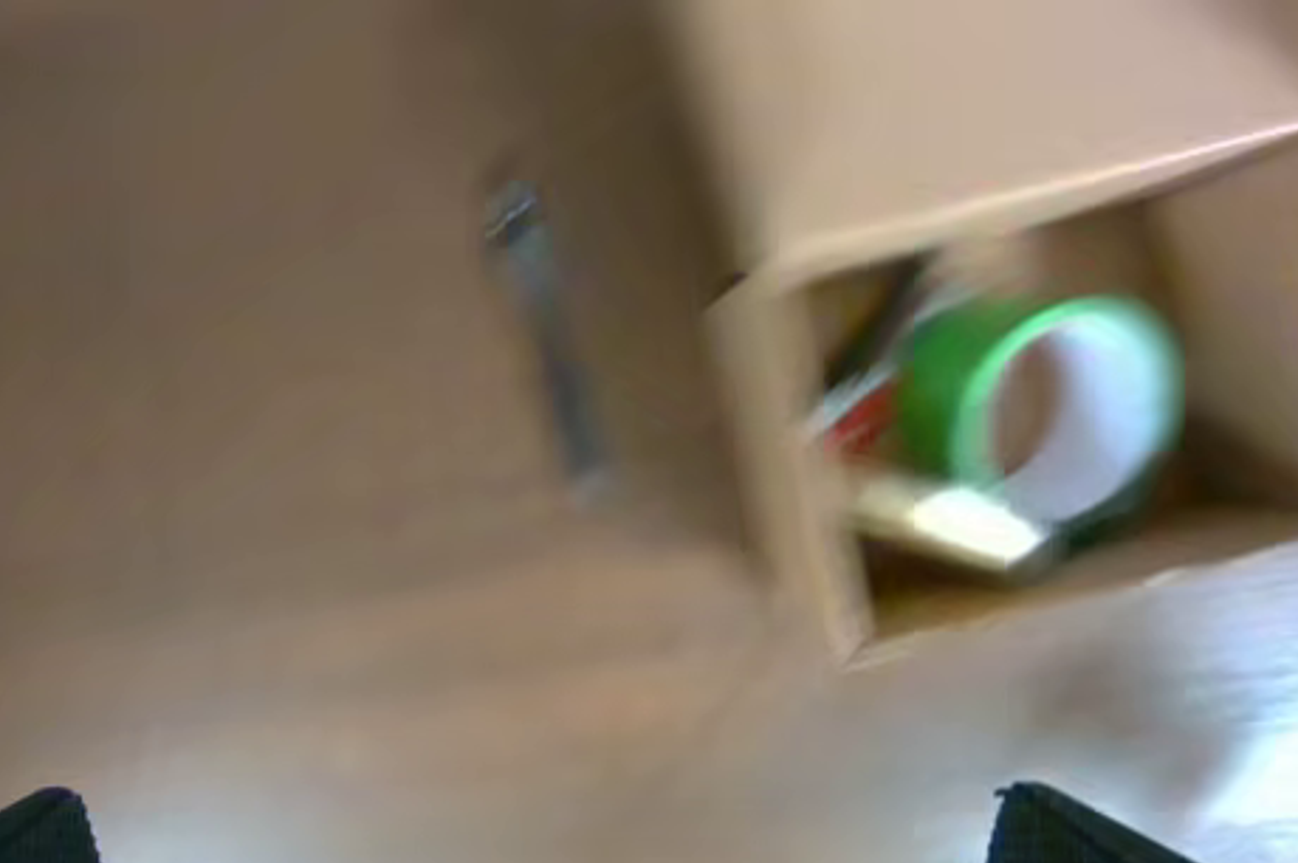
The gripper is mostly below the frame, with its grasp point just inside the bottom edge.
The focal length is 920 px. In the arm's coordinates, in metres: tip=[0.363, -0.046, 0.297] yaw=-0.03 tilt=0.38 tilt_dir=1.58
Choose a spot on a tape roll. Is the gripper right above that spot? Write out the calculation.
Tape roll: at (1101, 339)
Going straight down, the gripper lands at: (562, 531)
Offset right in the image ≈ 0.208 m
Offset up in the image ≈ 0.082 m
Image right, in the arm's axes = (cos(yaw), sin(yaw)) = (cos(-0.03), sin(-0.03)) = (1.000, -0.030)
Image up, in the arm's axes = (-sin(yaw), cos(yaw)) = (0.030, 1.000)
Move = offset right × image right + offset up × image up = 0.208 × (1.000, -0.030) + 0.082 × (0.030, 1.000) = (0.210, 0.076) m
Target = tip + move = (0.363, -0.046) + (0.210, 0.076) = (0.573, 0.030) m
Distance to move = √(0.210² + 0.076²) = 0.223 m
Lined up (within 0.02 m)? 0.223 ≥ 0.02, so no
